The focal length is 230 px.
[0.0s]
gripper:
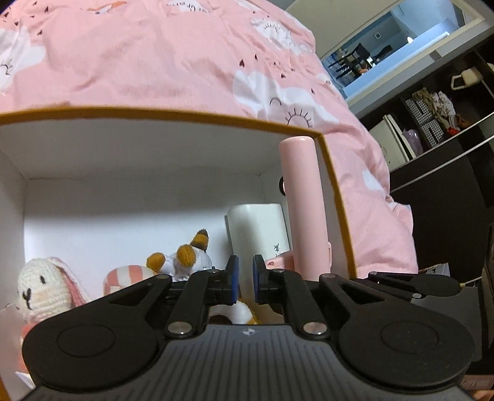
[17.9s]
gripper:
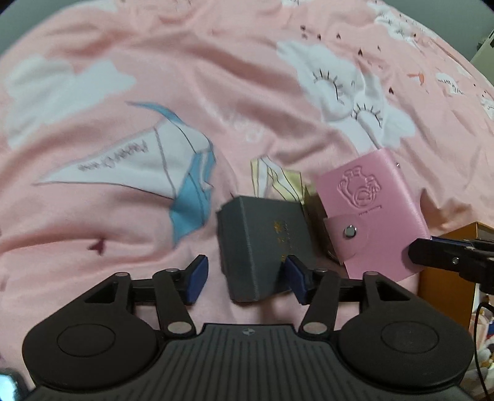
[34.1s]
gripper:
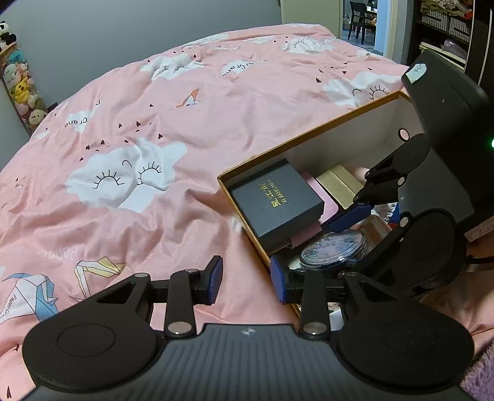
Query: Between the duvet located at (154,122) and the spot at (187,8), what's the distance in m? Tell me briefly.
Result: Just about 1.433 m.
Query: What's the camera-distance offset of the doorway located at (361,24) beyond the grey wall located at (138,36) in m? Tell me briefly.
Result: Depth difference is 1.102 m.
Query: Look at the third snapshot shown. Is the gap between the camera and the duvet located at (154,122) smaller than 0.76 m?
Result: yes
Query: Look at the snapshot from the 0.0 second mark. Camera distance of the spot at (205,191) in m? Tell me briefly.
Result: The spot at (205,191) sits about 0.248 m away.
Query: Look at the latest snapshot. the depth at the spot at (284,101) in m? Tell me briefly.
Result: It's roughly 0.375 m from the lens.
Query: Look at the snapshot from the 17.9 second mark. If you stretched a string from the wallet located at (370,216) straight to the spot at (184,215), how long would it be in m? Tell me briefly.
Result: 0.130 m
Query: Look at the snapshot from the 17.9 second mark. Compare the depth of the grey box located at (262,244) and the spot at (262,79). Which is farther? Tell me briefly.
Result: The spot at (262,79) is further away.
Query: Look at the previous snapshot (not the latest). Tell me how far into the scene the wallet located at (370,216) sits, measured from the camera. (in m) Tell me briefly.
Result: I'd say 0.149 m.
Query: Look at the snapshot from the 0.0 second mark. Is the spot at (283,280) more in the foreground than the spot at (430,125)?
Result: yes
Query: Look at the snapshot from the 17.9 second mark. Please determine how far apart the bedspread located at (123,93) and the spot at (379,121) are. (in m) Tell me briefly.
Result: Roughly 0.321 m in a straight line.
